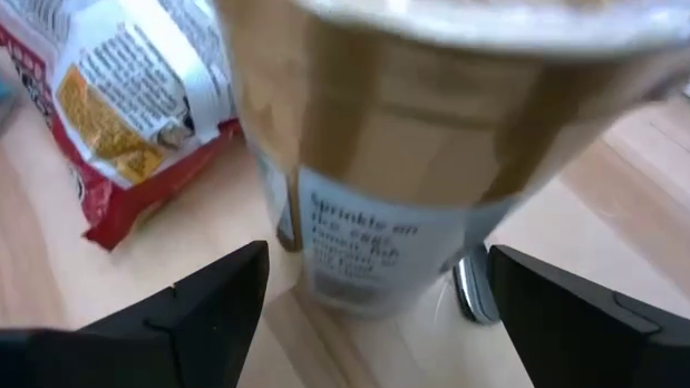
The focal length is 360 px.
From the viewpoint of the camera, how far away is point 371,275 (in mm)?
77

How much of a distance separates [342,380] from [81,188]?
10.4 cm

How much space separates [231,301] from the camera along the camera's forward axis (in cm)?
8.0

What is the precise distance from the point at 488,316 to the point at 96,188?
0.137 m

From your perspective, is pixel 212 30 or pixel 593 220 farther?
pixel 593 220

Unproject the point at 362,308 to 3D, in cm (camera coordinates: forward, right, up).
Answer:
(10.5, 0.5, -3.3)

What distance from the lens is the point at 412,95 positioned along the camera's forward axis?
0.027 m

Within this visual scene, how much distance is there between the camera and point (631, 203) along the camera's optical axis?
153 millimetres

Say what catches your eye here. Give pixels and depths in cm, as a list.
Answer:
- white label [363, 231]: 6.1 cm

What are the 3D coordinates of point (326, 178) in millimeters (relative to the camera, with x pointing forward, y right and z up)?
(53, -3, 2)

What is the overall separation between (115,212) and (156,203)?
0.58 inches

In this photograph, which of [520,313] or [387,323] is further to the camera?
[387,323]

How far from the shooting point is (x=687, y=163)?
0.542 ft

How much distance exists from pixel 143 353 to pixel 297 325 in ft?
0.245

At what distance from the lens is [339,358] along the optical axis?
0.385 ft

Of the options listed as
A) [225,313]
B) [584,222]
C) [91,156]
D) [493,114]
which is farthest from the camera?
[584,222]

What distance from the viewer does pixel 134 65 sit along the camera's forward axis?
0.360 feet

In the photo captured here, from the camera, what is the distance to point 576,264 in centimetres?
13.8
